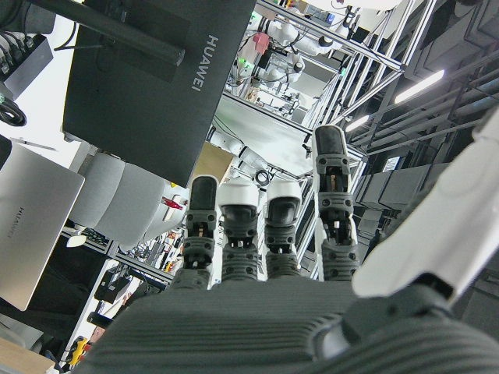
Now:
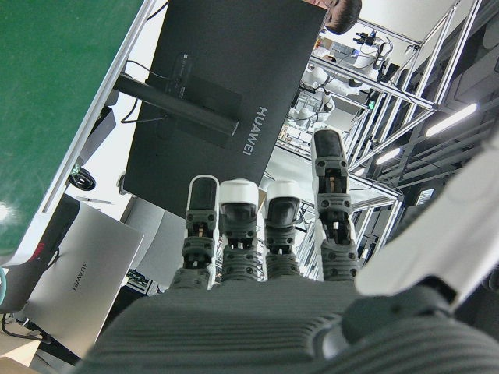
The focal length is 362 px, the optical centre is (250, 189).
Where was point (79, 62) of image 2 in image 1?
out of view
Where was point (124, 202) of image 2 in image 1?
[71, 151]
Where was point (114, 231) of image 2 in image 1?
[52, 175]
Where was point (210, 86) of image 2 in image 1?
[155, 11]
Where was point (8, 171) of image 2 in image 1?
out of view
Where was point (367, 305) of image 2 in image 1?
on the gripper
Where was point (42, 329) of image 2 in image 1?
out of view
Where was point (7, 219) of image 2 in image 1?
out of view
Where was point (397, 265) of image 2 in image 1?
on the gripper
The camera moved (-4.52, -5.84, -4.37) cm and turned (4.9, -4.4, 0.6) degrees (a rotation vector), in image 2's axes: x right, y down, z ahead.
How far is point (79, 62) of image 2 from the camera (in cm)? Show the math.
Match in image 1: out of view, so can't triangulate
Estimated depth ≈ 29.4 cm
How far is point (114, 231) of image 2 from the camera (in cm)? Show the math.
Match in image 1: (52, 175)
Lens distortion: small
With the camera's turn undone = (52, 175) rotated by (-4.9, 4.4, -0.6) degrees = (87, 208)
Shift in x = 87 - 114 = -27 px
Pixels from centre = 87 - 250 = -163 px
Depth = (focal length * move right - pixels from centre * move ahead) / shift = (362 * (-4.52) - (-163) * (-4.37)) / (-27) = (-1636.24 - 712.31) / (-27) = -2348.55 / (-27) = 87.0 cm
